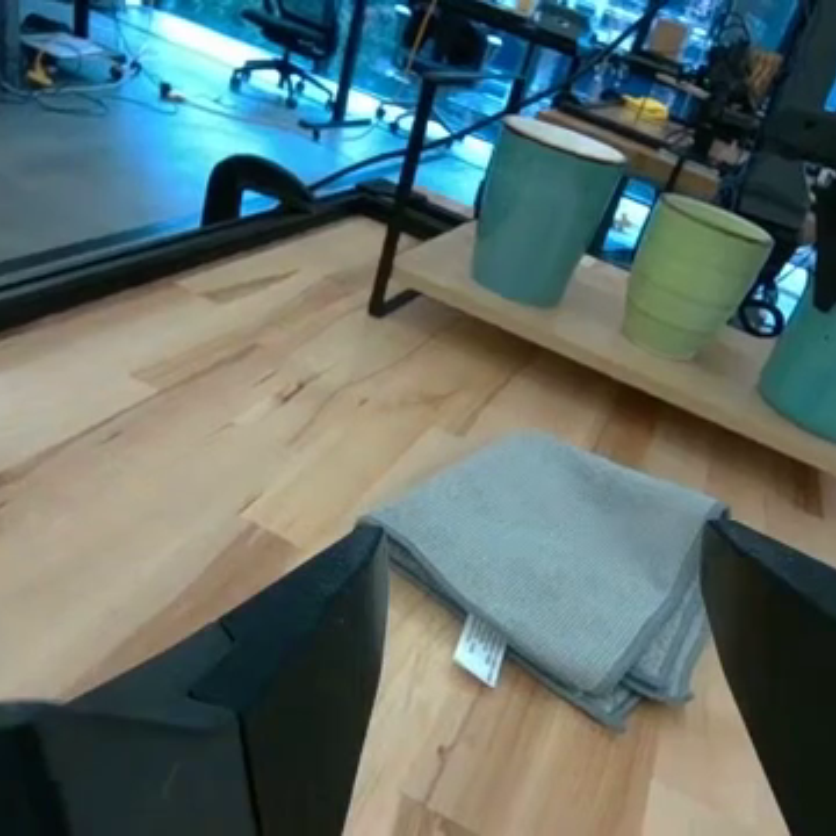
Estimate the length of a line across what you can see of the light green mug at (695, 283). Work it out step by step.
Actual span ≈ 8.3 cm
Edge pixels: (636, 254), (738, 305)
Apparent span = √((738 - 636)² + (305 - 254)²) = 114 px
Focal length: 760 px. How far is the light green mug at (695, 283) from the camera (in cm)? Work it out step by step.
Depth = focal length · actual span / apparent span = 760 · 8.3 / 114 = 55.3 cm
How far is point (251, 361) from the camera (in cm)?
47.6
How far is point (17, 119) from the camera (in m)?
3.17
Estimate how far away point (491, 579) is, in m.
0.35
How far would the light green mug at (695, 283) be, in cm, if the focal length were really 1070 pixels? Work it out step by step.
Depth = focal length · actual span / apparent span = 1070 · 8.3 / 114 = 77.9 cm
